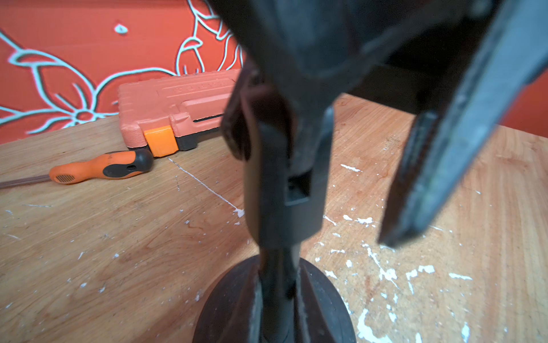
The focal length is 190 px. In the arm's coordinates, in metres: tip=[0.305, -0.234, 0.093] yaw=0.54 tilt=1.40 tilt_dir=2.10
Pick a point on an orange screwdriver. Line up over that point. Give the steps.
Orange screwdriver: pixel (98, 169)
Going straight down, the gripper lands at: (275, 331)
Error right in the image: about -0.222 m
Error up in the image: about 0.145 m
Image right, in the arm's axes = (cos(yaw), sin(yaw)) = (cos(0.54), sin(0.54)) = (0.858, 0.514)
Image up, in the arm's axes = (-sin(yaw), cos(yaw)) = (-0.514, 0.858)
Move = error right * image right + error up * image up = -0.222 * (0.858, 0.514) + 0.145 * (-0.514, 0.858) = (-0.265, 0.010) m
Target = tip + move = (0.305, -0.234) + (-0.265, 0.010) = (0.040, -0.224) m
Length of the move = sqrt((-0.265)^2 + 0.010^2) = 0.265 m
Lined up to begin with (within 0.02 m)? 0.265 >= 0.02, so no
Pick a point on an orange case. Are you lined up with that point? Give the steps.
Orange case: pixel (178, 101)
Going straight down, the gripper lands at: (275, 331)
Error right in the image: about -0.161 m
Error up in the image: about 0.267 m
Image right, in the arm's axes = (cos(yaw), sin(yaw)) = (cos(0.54), sin(0.54)) = (0.858, 0.514)
Image up, in the arm's axes = (-sin(yaw), cos(yaw)) = (-0.514, 0.858)
Move = error right * image right + error up * image up = -0.161 * (0.858, 0.514) + 0.267 * (-0.514, 0.858) = (-0.275, 0.146) m
Target = tip + move = (0.305, -0.234) + (-0.275, 0.146) = (0.030, -0.088) m
Length of the move = sqrt((-0.275)^2 + 0.146^2) = 0.311 m
Lined up (within 0.02 m)? 0.311 >= 0.02, so no
